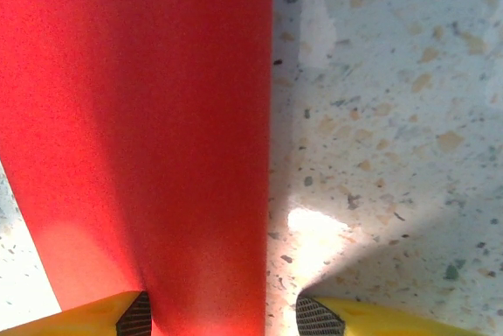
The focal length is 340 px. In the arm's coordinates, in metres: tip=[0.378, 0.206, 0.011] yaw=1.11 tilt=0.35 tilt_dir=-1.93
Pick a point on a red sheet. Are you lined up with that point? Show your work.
Red sheet: at (118, 80)
Spot straight below the gripper: (230, 307)
Gap right in the image ≈ -0.024 m
Gap up in the image ≈ 0.060 m
Image right, in the arm's axes = (cos(yaw), sin(yaw)) = (cos(1.11), sin(1.11)) = (0.445, 0.896)
Image up, in the arm's axes = (-sin(yaw), cos(yaw)) = (-0.896, 0.445)
Move = gap right × image right + gap up × image up = -0.024 × (0.445, 0.896) + 0.060 × (-0.896, 0.445) = (-0.064, 0.005) m
Target = tip + move = (0.378, 0.206) + (-0.064, 0.005) = (0.314, 0.211) m
Length of the move = √((-0.064)² + 0.005²) = 0.064 m
Lined up (within 0.02 m)? 0.064 ≥ 0.02, so no
